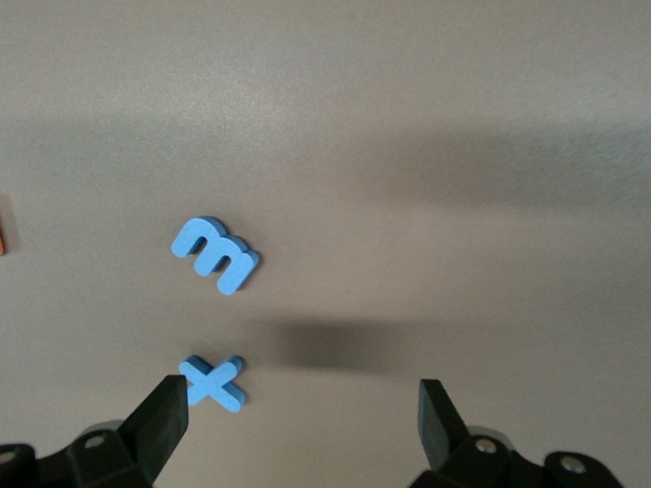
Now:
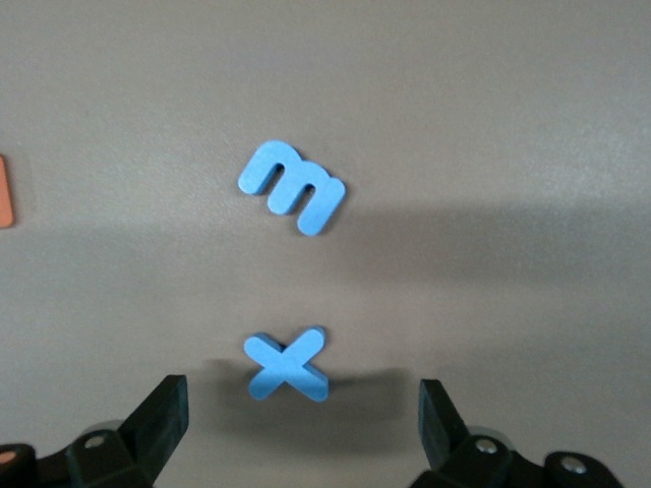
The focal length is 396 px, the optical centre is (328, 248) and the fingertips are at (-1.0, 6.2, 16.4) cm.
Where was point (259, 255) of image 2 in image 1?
[190, 302]
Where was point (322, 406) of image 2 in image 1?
[236, 415]
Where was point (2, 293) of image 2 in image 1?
[0, 304]
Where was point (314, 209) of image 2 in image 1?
[230, 276]
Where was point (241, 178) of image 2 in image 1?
[173, 245]
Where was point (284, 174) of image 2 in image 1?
[206, 245]
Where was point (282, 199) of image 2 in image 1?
[205, 265]
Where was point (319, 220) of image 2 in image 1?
[234, 284]
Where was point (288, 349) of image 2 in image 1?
[211, 373]
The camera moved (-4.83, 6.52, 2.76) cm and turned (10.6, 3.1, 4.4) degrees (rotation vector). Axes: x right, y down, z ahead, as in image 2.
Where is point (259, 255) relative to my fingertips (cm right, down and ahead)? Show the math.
Same point in image 1: (190, 302)
Lens distortion: small
Without the rotation = (190, 302) rotated by (-10.6, -3.1, -4.4) degrees = (166, 394)
Parallax in y = 394 - 255 = 139 px
Pixels from centre = 394 - 248 = 146 px
Depth = (focal length × move down - pixels from centre × move ahead) / parallax = (396 × 6.52 - 146 × 2.76) / 139 = (2581.92 - 402.96) / 139 = 2178.96 / 139 = 15.7 cm
Right of the camera = (x - centre x) × depth / focal length = (259 - 328) × 15.7 / 396 = -2.7 cm
Down from the camera = (y - centre y) × depth / focal length = (255 - 248) × 15.7 / 396 = 0.3 cm
Offset = (right, down, depth) - fingertips = (-2.7, 0.3, 15.7) - (-1.0, 6.2, 16.4) = (-1.7, -5.9, -0.7) cm
Between the fingers? no
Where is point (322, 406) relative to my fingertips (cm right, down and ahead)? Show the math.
Same point in image 1: (236, 415)
Lens distortion: small
Without the rotation = (236, 415) rotated by (-10.6, -3.1, -4.4) degrees = (220, 522)
Parallax in y = 522 - 406 = 116 px
Pixels from centre = 522 - 248 = 274 px
Depth = (focal length × move down - pixels from centre × move ahead) / parallax = (396 × 6.52 - 274 × 2.76) / 116 = (2581.92 - 756.24) / 116 = 1825.68 / 116 = 15.7 cm
Right of the camera = (x - centre x) × depth / focal length = (322 - 328) × 15.7 / 396 = -0.2 cm
Down from the camera = (y - centre y) × depth / focal length = (406 - 248) × 15.7 / 396 = 6.3 cm
Offset = (right, down, depth) - fingertips = (-0.2, 6.3, 15.7) - (-1.0, 6.2, 16.4) = (0.8, 0.1, -0.7) cm
Between the fingers? yes
